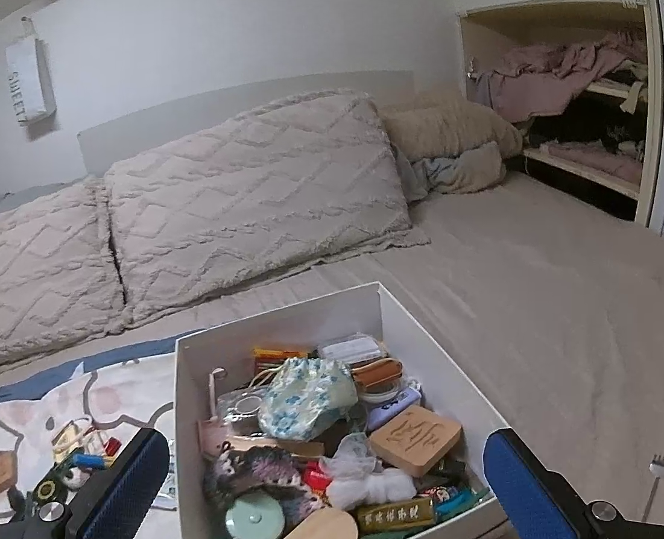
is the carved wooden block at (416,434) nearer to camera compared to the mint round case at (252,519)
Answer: No.
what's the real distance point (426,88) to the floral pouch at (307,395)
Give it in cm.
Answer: About 129.3 cm apart.
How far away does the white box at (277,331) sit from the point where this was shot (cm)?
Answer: That's 45.0 cm.
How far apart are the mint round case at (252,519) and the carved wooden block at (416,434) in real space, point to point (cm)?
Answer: Best guess: 16.7 cm.
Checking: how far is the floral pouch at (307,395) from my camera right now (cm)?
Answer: 33.8 cm from the camera.
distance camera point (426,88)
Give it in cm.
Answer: About 126.7 cm.
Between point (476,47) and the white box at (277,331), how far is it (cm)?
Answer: The distance is about 137.0 cm.
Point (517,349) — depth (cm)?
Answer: I'd estimate 47.8 cm.
